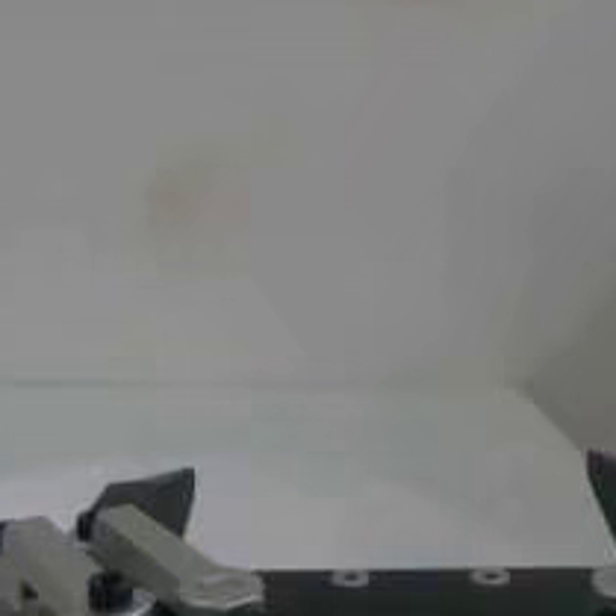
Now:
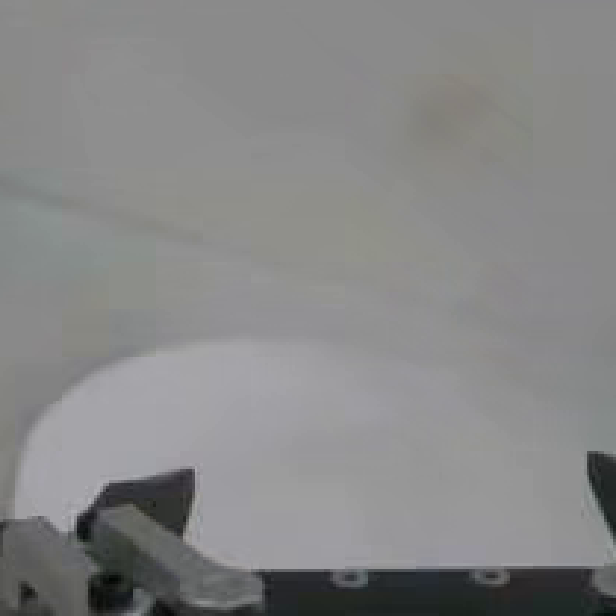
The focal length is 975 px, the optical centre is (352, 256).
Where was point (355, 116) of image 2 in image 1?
[88, 215]
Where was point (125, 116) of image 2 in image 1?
out of view
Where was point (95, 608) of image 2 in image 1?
on the gripper
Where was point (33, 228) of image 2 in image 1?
out of view
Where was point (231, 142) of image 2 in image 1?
out of view
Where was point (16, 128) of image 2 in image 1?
out of view
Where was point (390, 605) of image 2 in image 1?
on the gripper
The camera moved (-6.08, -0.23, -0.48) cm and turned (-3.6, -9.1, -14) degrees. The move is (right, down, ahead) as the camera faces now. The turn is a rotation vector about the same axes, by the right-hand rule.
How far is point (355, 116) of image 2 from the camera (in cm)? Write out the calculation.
Match in image 1: (88, 215)
Lens distortion: small
Corrected for the turn = (88, 215) rotated by (3.6, 9.1, 14) degrees = (271, 113)
Disparity in x = 271 − 355 = -84 px
Pixels from centre = 271 − 352 = -81 px
Depth = (focal length × move right − pixels from centre × move ahead) ÷ disparity = (975 × (-6.08) − (-81) × (-0.48)) ÷ (-84) = (-5928 − 38.88) ÷ (-84) = -5966.88 ÷ (-84) = 71.0 cm
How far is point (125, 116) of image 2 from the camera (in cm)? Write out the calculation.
Match in image 1: out of view, so can't triangulate
Estimated depth ≈ 71.9 cm
